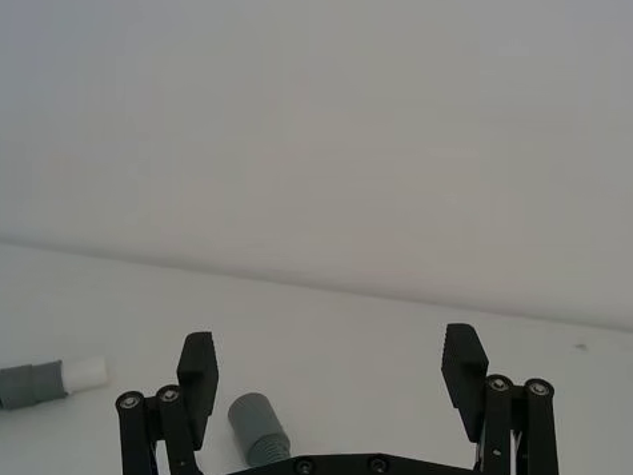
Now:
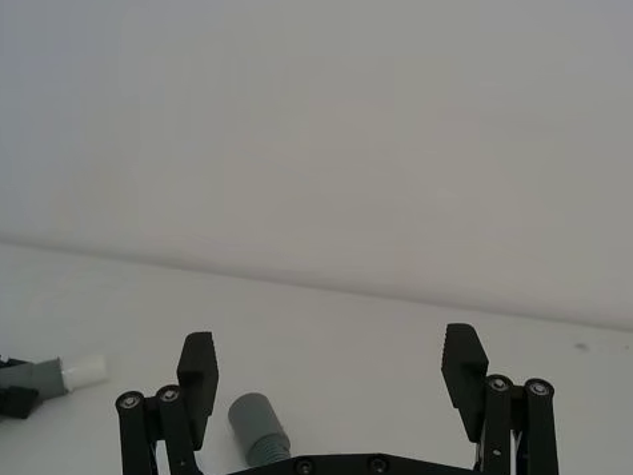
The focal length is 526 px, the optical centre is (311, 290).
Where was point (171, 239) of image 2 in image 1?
[170, 240]
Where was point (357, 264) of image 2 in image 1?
[357, 265]
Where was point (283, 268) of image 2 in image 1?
[282, 269]
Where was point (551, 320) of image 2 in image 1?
[550, 320]
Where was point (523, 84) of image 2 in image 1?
[521, 84]
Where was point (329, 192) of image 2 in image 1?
[329, 193]
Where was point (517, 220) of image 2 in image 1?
[517, 220]
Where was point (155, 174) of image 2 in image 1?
[154, 175]
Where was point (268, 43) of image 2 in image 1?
[267, 43]
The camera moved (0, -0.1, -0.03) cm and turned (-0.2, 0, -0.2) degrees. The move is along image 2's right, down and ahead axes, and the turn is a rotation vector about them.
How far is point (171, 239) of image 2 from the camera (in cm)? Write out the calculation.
Same point in image 1: (170, 240)
Lens distortion: small
With the camera's turn undone = (170, 240) rotated by (0.2, 0, 0.2) degrees = (170, 238)
Disparity in x = 170 - 171 = -1 px, too small to triangulate
Depth by eye ≈ 48.2 cm
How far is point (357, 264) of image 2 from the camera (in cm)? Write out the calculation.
Same point in image 1: (357, 265)
Lens distortion: small
With the camera's turn undone = (357, 265) rotated by (0.2, 0, 0.2) degrees = (357, 263)
Disparity in y = 263 - 264 = -1 px, too small to triangulate
Depth by eye ≈ 46.0 cm
